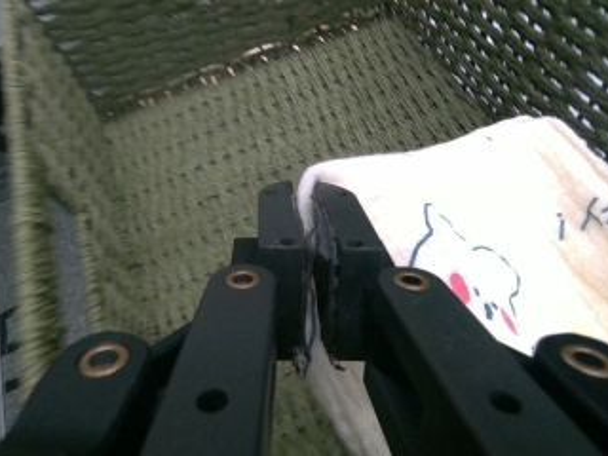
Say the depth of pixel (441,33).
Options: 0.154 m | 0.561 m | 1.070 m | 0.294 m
0.294 m
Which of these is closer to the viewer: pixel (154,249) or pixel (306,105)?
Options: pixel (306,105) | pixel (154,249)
pixel (154,249)
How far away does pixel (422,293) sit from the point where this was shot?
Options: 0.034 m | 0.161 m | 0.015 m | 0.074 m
0.074 m
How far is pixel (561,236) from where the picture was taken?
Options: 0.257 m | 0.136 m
0.136 m
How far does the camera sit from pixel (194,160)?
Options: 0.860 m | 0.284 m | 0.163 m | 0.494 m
0.284 m
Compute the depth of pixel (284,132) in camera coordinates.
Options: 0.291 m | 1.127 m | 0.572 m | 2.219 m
0.291 m
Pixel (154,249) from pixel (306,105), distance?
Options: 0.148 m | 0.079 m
0.148 m
